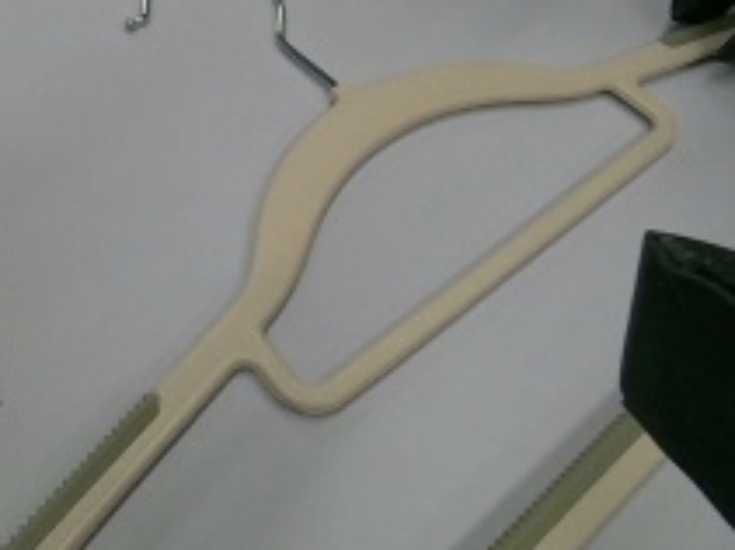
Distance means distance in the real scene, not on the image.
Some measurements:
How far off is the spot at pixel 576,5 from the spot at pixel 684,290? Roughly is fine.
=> 211 mm
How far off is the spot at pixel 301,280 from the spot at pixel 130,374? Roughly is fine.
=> 50 mm
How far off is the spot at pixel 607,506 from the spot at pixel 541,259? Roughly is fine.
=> 66 mm
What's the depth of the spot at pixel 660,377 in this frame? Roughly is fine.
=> 98 mm
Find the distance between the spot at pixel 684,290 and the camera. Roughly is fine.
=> 92 mm
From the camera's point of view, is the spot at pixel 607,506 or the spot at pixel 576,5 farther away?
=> the spot at pixel 576,5
